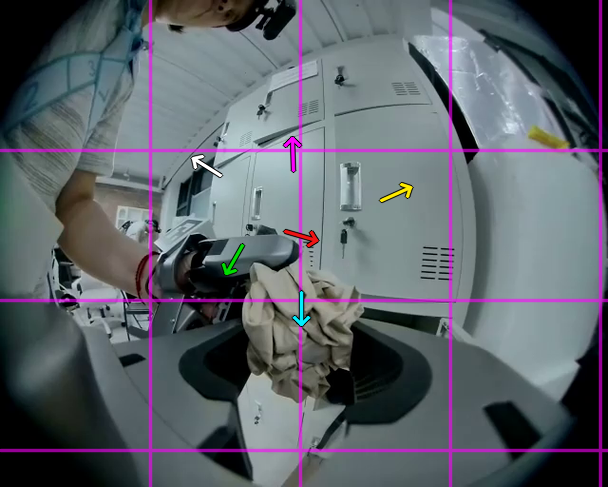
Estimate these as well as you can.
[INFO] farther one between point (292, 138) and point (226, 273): Point (292, 138).
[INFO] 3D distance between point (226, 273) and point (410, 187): 316 mm.
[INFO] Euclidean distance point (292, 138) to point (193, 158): 2566 mm.
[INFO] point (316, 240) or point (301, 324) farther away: Point (316, 240).
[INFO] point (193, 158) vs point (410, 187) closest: Point (410, 187).
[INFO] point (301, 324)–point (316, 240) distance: 272 mm.
